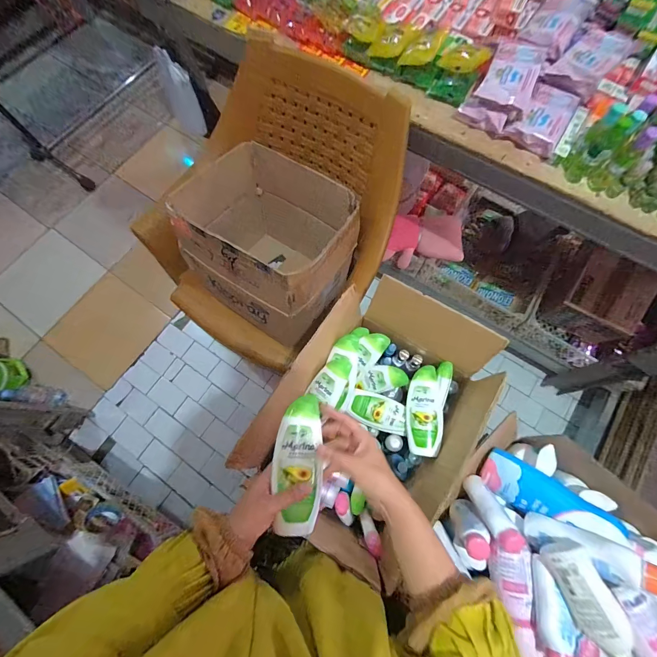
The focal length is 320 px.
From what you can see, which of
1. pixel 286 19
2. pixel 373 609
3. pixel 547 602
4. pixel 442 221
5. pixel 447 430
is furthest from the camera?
pixel 442 221

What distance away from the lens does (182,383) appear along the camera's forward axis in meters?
1.31

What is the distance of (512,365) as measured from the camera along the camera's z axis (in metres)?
1.27

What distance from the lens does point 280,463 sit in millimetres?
413

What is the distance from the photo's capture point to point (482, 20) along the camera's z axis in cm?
70.1

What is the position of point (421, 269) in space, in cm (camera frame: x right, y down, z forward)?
(35.3, -22.6, 120.7)

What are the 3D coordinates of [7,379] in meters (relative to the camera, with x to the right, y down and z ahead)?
(-1.208, 0.192, 1.193)

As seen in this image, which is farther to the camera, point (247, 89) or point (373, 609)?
point (247, 89)

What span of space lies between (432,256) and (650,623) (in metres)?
0.99

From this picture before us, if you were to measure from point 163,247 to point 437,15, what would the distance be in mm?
881

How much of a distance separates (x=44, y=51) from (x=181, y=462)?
7.738 ft

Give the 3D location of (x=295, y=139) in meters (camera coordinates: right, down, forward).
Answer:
(-0.085, -0.493, 0.827)

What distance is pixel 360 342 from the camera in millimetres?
645

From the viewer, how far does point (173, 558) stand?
13.26 inches

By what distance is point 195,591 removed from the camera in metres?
0.32

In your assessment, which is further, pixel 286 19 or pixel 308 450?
pixel 286 19

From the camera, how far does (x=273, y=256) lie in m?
1.02

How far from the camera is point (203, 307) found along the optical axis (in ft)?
3.42

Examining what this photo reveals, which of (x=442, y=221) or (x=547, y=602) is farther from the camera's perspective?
(x=442, y=221)

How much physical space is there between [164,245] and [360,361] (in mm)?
660

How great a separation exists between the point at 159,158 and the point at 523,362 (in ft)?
7.00

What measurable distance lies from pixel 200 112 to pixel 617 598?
151.2 centimetres

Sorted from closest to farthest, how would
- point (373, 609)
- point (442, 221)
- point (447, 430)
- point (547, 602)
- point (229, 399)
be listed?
1. point (373, 609)
2. point (547, 602)
3. point (447, 430)
4. point (442, 221)
5. point (229, 399)
